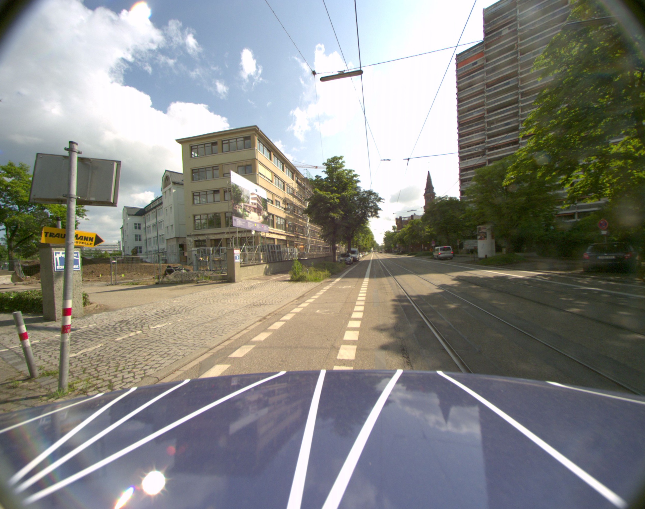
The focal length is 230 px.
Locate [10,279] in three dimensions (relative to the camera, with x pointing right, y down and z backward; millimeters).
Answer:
(-22453, 1631, -16244)

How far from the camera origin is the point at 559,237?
68.9ft

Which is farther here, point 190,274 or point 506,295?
point 190,274

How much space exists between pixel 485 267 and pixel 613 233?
8045 millimetres

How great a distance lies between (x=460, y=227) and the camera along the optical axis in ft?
121

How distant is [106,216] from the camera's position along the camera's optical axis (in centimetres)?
312

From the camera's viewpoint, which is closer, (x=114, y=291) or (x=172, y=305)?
(x=172, y=305)

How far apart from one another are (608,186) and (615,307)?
51.4 ft

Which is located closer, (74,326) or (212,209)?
(74,326)

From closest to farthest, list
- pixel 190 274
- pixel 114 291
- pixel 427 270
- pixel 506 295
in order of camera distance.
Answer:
pixel 506 295
pixel 114 291
pixel 427 270
pixel 190 274

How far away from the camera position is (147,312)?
7068mm

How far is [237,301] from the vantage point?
8898 mm

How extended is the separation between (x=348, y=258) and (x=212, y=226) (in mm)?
28123

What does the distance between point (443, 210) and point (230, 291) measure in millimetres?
40664

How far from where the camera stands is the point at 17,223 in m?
21.2

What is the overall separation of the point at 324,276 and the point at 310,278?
7.58 ft

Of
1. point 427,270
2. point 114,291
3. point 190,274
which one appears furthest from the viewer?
point 190,274

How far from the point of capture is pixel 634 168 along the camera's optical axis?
11.5m

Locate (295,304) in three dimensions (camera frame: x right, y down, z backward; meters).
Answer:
(-1.03, 1.72, -8.24)

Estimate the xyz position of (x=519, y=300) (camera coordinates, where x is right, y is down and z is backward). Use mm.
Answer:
(5835, 1281, -6758)

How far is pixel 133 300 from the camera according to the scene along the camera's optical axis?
898 cm

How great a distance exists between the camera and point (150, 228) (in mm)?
73661

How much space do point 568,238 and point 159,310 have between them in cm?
3004
